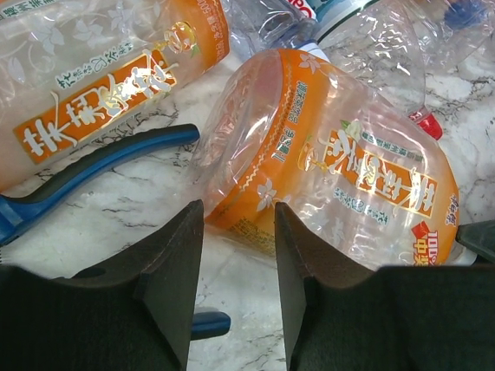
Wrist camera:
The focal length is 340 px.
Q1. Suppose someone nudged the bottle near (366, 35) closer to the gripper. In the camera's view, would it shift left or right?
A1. Left.

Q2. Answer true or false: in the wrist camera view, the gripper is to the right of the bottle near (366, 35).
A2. False.

